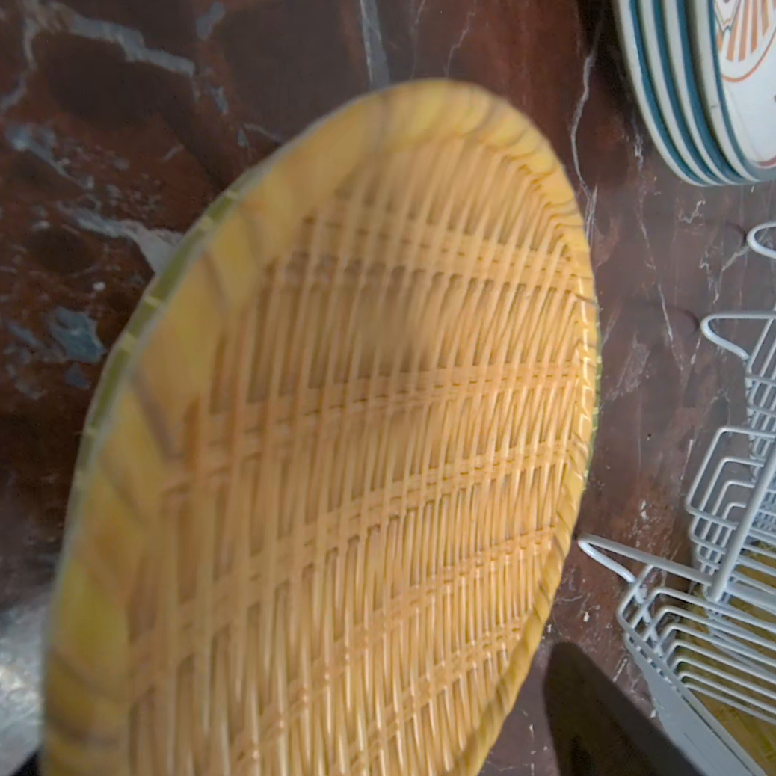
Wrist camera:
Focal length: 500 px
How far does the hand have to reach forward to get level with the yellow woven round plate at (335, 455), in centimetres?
Only counting the approach direction, the yellow woven round plate at (335, 455) is forward of the fingertip plane by 3.3 cm.
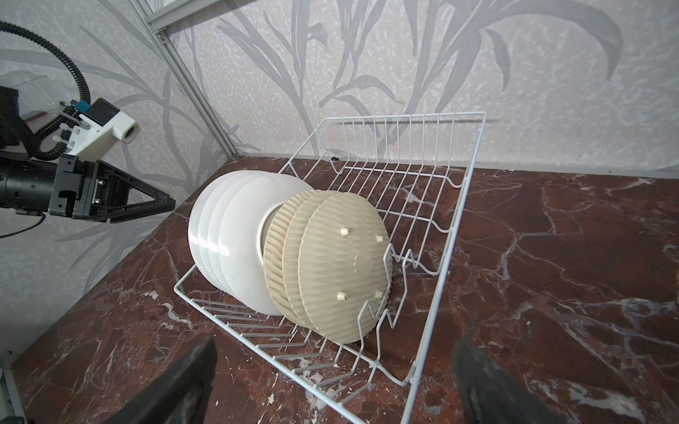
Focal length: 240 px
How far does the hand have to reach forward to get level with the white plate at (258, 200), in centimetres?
Only counting the approach direction, the white plate at (258, 200) is forward of the fingertip plane by 22.8 cm.
